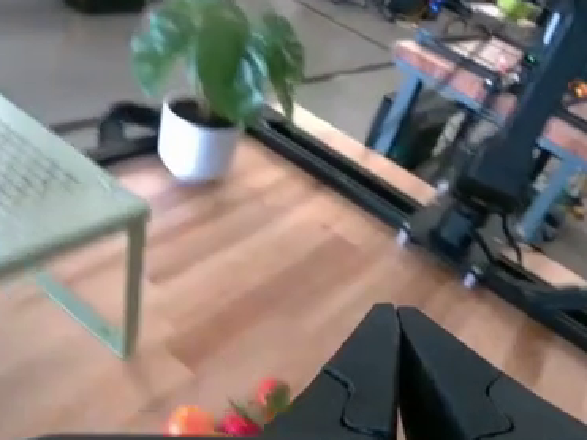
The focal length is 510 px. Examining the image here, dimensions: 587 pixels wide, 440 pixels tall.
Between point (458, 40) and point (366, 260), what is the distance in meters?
1.622

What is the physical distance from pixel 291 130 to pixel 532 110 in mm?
373

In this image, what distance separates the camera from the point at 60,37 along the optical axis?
122.46 inches

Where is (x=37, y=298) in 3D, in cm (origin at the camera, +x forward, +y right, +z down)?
(45.0, -21.5, 6.7)

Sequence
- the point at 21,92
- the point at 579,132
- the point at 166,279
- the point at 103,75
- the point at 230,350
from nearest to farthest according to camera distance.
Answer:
1. the point at 230,350
2. the point at 166,279
3. the point at 579,132
4. the point at 21,92
5. the point at 103,75

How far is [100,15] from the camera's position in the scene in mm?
3594

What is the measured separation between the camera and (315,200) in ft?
2.342

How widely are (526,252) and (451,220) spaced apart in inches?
6.03

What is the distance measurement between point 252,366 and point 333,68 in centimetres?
372.7

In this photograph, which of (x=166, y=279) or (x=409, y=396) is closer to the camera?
(x=409, y=396)

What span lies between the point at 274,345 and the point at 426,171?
2.003 metres

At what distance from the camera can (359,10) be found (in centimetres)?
577.7

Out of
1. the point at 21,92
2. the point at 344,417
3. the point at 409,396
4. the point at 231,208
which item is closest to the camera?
the point at 344,417

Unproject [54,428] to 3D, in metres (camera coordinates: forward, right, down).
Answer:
(0.363, -0.165, 0.145)

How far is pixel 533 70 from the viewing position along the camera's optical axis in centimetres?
56.4

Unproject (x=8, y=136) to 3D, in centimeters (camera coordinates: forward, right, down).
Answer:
(36.5, -19.0, -5.5)

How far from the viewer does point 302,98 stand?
10.821 ft

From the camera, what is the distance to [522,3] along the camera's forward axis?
1845 millimetres

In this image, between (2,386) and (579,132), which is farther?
(579,132)

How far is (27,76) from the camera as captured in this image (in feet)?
8.572

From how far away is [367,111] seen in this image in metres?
3.433

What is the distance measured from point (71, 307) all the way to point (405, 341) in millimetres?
425
